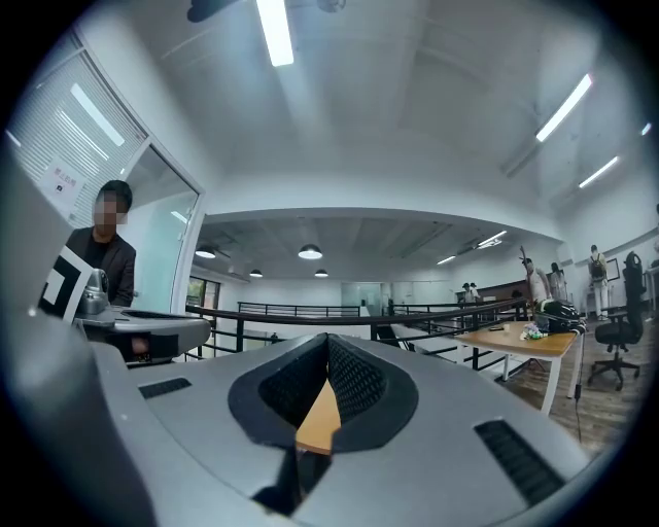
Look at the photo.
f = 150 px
Q: Does the point at (346, 297) or the point at (385, 185) sit farther from the camera? Reply in plain English.
A: Comparing how far the point at (346, 297) and the point at (385, 185) are from the camera, the farther is the point at (346, 297).
Q: Does the point at (292, 266) or the point at (287, 118) sit farther from the camera? Reply in plain English.
A: Comparing how far the point at (292, 266) and the point at (287, 118) are from the camera, the farther is the point at (292, 266).
Q: Does the point at (291, 149) or the point at (204, 190) sit farther from the camera? Reply in plain English.
A: Comparing how far the point at (291, 149) and the point at (204, 190) are from the camera, the farther is the point at (291, 149).
